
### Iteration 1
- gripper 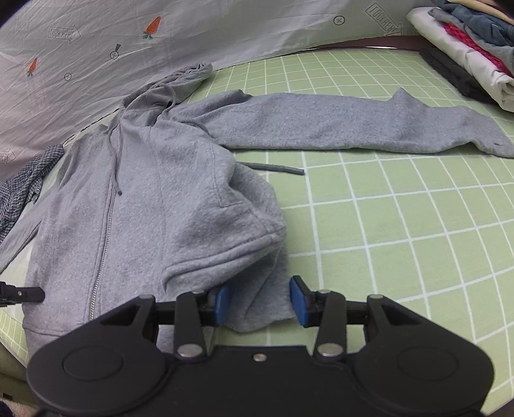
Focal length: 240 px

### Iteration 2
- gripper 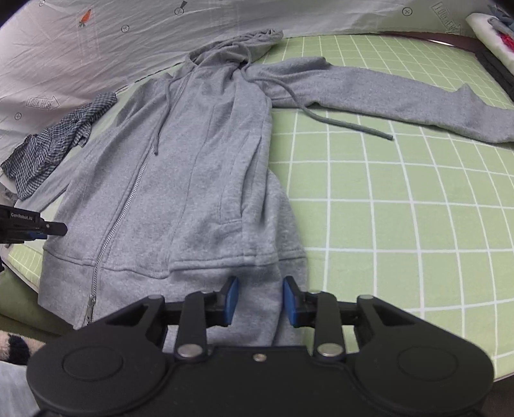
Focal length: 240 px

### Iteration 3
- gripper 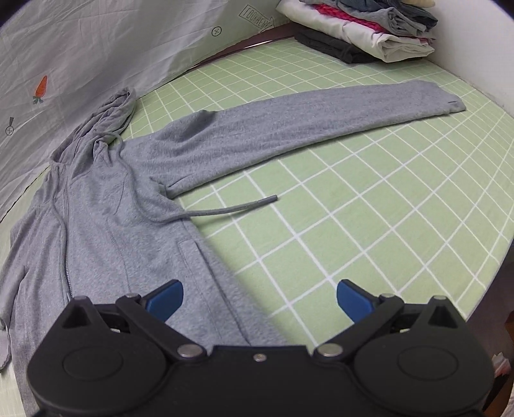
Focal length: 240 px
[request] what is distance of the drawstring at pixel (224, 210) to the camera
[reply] About 8.7 inches.
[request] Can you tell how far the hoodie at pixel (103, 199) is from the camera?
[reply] About 10.5 inches.
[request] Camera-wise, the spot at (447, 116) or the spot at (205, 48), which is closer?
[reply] The spot at (447, 116).
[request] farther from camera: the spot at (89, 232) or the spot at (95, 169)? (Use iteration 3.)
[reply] The spot at (95, 169).
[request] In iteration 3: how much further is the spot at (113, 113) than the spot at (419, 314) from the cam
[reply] About 11.4 inches.
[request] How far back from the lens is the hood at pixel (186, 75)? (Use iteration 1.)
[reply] About 17.7 inches.
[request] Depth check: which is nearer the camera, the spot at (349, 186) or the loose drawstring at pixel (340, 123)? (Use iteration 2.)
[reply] The spot at (349, 186).
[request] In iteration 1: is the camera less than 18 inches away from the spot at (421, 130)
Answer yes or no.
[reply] Yes.
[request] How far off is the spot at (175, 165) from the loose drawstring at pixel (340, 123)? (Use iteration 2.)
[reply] About 7.7 inches.
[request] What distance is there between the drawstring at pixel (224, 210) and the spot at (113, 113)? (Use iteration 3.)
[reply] About 13.7 inches.
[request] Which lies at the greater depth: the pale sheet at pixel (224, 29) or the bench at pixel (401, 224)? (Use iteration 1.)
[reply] The pale sheet.
